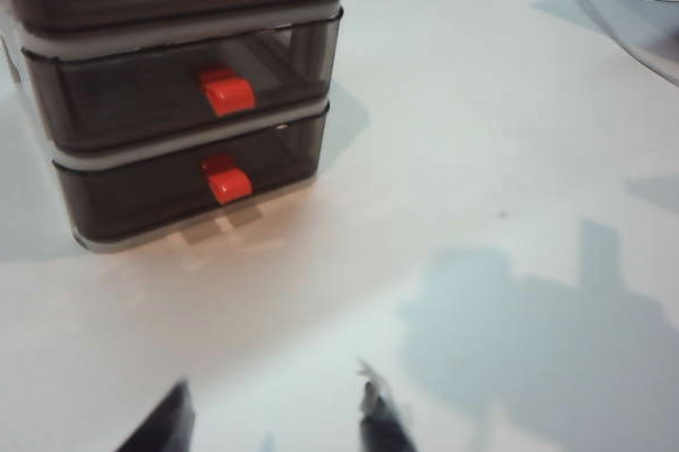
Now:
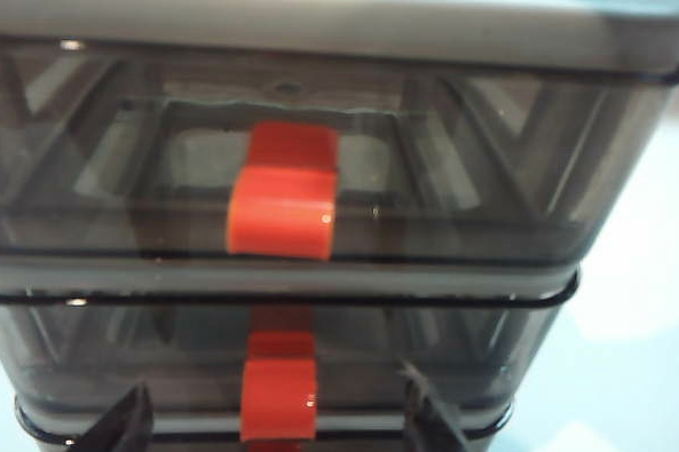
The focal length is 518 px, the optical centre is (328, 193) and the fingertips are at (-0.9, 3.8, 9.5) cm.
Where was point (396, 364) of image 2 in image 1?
[267, 89]
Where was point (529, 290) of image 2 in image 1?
[325, 14]
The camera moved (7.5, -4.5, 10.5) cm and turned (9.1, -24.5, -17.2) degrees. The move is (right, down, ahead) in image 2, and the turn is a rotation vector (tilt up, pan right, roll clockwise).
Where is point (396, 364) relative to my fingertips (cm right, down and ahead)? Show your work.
In image 1: (267, 89)
Lens distortion: small
Without the rotation = (267, 89) rotated by (-9.1, 24.5, 17.2) degrees = (513, 190)
Shift in y = 190 - 364 = -174 px
Pixels from centre = 190 - 193 = -3 px
Depth = (focal length * move down - pixels from centre * move ahead) / shift = (518 * (-4.5) - (-3) * 10.5) / (-174) = (-2331 - (-31.5)) / (-174) = -2299.5 / (-174) = 13.2 cm
Right of the camera = (x - centre x) * depth / focal length = (396 - 328) * 13.2 / 518 = 1.7 cm
Down from the camera = (y - centre y) * depth / focal length = (364 - 193) * 13.2 / 518 = 4.4 cm
Offset = (right, down, depth) - fingertips = (1.7, 4.4, 13.2) - (-0.9, 3.8, 9.5) = (2.6, 0.6, 3.7) cm
Is that point where the fingertips would close? no
